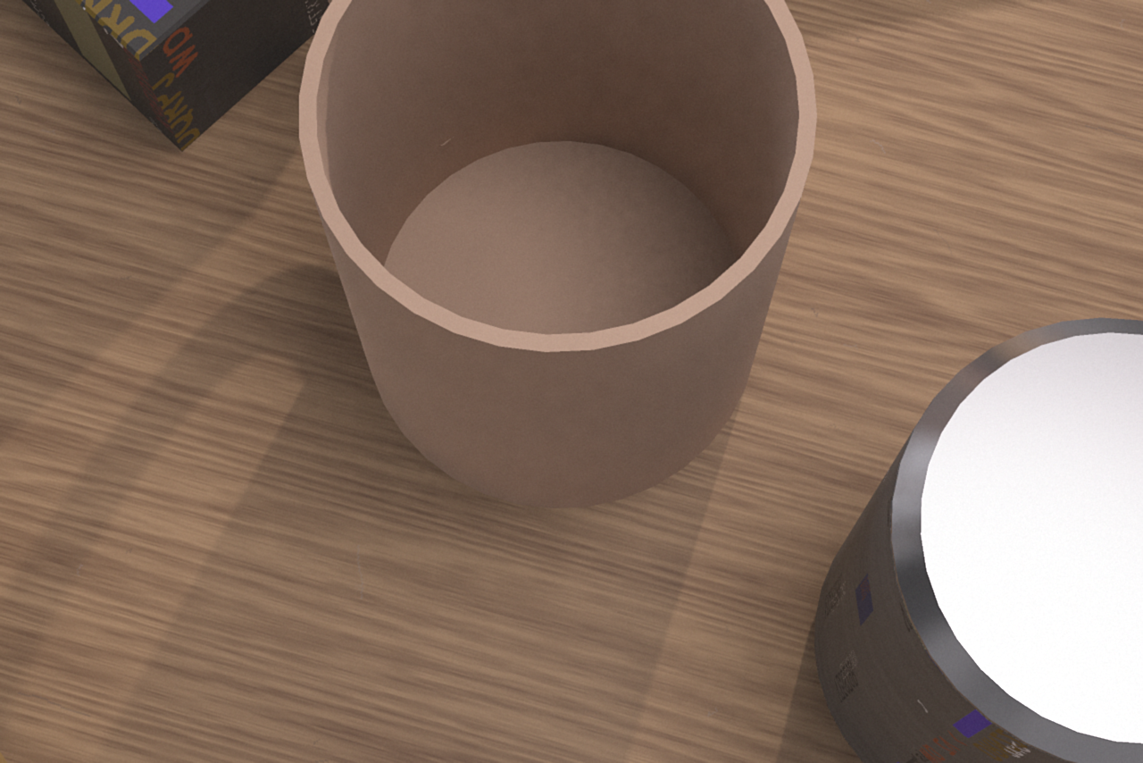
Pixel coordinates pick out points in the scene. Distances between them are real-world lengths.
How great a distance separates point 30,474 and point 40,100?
0.09 metres

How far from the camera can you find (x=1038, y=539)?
11.80 inches

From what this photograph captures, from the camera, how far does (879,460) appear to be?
0.42m

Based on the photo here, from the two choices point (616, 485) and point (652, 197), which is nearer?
point (616, 485)

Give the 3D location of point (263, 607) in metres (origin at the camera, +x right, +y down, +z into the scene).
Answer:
(-0.066, 0.048, 0.408)

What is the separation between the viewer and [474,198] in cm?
43.2

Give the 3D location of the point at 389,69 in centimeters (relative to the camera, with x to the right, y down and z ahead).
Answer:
(-3.5, -6.0, 36.6)

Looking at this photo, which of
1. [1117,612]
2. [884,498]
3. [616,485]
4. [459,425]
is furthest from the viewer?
[616,485]

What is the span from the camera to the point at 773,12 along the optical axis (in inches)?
13.00

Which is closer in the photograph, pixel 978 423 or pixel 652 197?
pixel 978 423

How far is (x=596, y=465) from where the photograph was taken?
1.256ft

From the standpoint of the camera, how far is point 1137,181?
43.7 cm

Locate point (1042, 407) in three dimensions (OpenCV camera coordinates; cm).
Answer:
(7.6, 0.4, 30.6)

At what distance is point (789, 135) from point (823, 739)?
5.28 inches

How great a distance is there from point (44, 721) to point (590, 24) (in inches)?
7.24

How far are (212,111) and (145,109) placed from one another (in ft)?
0.05

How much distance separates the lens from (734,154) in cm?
39.2

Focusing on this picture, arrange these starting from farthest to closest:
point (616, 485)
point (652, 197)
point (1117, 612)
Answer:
point (652, 197) > point (616, 485) > point (1117, 612)

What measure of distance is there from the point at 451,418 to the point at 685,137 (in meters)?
0.09

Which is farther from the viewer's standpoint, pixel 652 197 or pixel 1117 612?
pixel 652 197

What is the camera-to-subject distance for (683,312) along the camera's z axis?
314mm

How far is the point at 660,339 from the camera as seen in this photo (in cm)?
31.6

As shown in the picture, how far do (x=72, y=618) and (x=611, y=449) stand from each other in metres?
0.12
